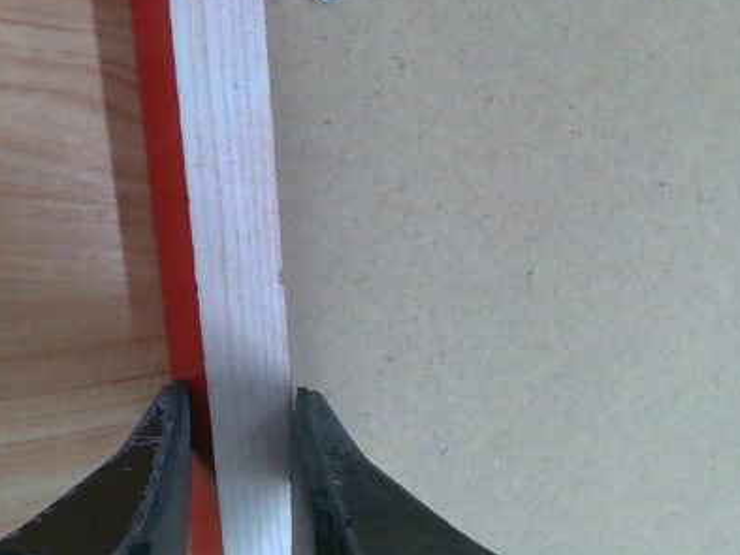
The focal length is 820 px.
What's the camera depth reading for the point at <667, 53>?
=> The photo places the point at <667, 53> at a depth of 18.8 cm.
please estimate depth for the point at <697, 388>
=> The depth at the point at <697, 388> is 22.0 cm.
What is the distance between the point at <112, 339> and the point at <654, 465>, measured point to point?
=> The point at <654, 465> lies at a distance from the point at <112, 339> of about 14.5 cm.
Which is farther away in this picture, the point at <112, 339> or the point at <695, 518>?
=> In terms of distance to the camera, between the point at <112, 339> and the point at <695, 518> the larger belongs to the point at <695, 518>.
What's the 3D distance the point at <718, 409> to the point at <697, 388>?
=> The point at <718, 409> and the point at <697, 388> are 1.2 cm apart.
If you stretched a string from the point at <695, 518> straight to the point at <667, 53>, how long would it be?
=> The vector from the point at <695, 518> to the point at <667, 53> has a length of 12.5 cm.
